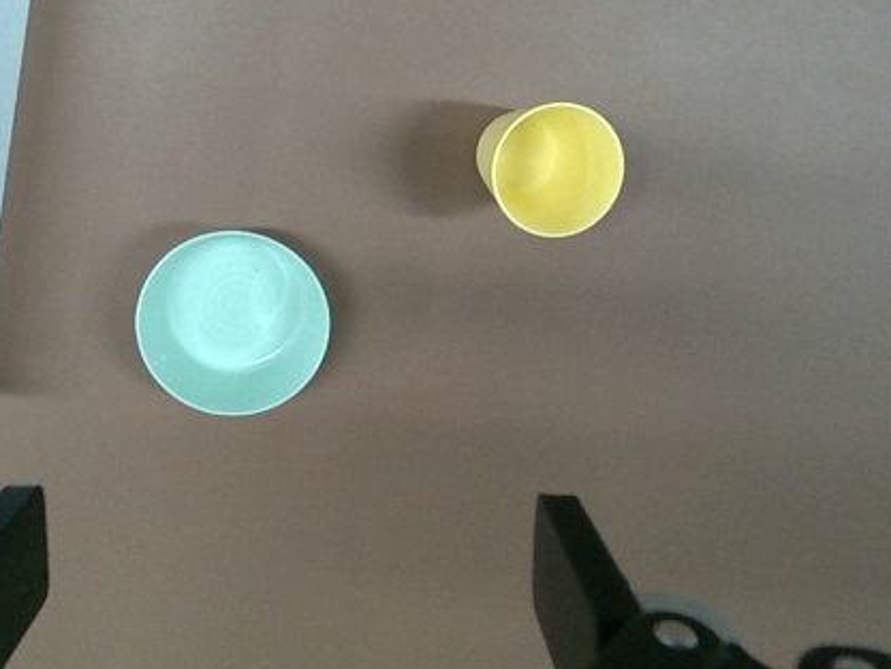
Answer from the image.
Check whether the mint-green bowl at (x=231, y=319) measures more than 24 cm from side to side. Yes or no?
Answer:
no
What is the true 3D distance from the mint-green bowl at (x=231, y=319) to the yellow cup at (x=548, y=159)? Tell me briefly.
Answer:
Straight line: 23.6 cm.
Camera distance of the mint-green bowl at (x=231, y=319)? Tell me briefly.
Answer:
About 55.9 cm.
